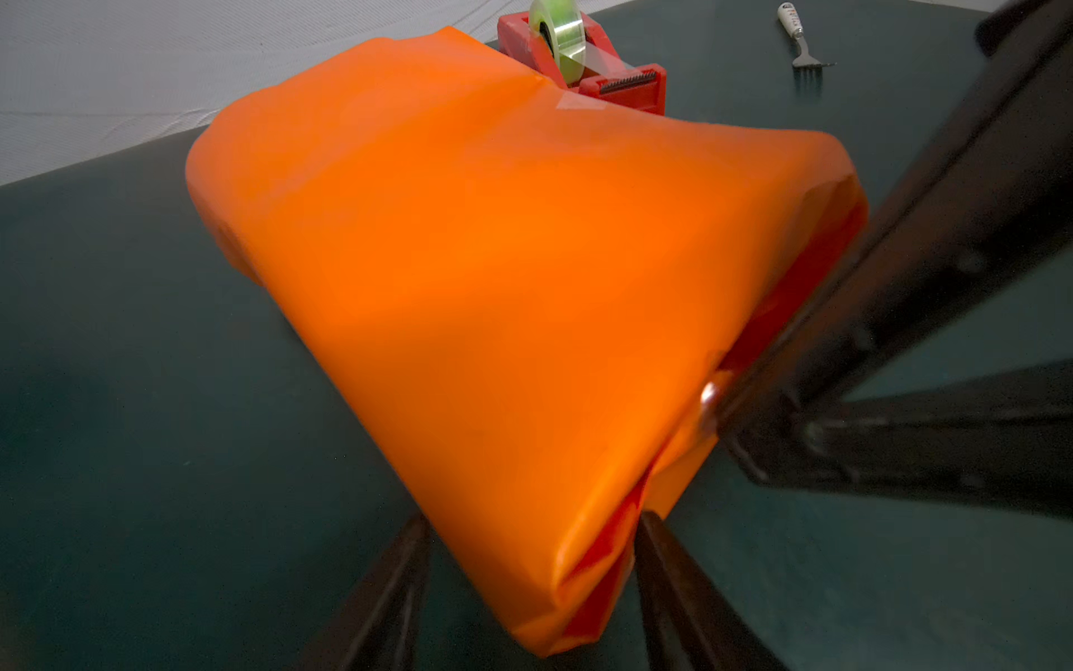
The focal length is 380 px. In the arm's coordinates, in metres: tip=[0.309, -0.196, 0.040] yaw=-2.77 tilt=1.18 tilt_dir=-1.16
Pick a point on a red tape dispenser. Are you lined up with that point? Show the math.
Red tape dispenser: pixel (549, 38)
Going straight down, the gripper lands at: (527, 543)
Offset right in the picture ≈ 0.018 m
Offset up in the picture ≈ 0.255 m
Picture right, in the arm's axes = (cos(yaw), sin(yaw)) = (cos(-2.77), sin(-2.77)) = (-0.932, -0.363)
Picture up, in the arm's axes = (-sin(yaw), cos(yaw)) = (0.363, -0.932)
Move = offset right · picture right + offset up · picture up = 0.018 · (-0.932, -0.363) + 0.255 · (0.363, -0.932) = (0.076, -0.244) m
Goal = tip + move = (0.309, -0.196) + (0.076, -0.244) = (0.385, -0.440) m
Distance to move = √(0.076² + (-0.244)²) = 0.256 m
Lined up (within 0.02 m)? 0.256 ≥ 0.02, so no
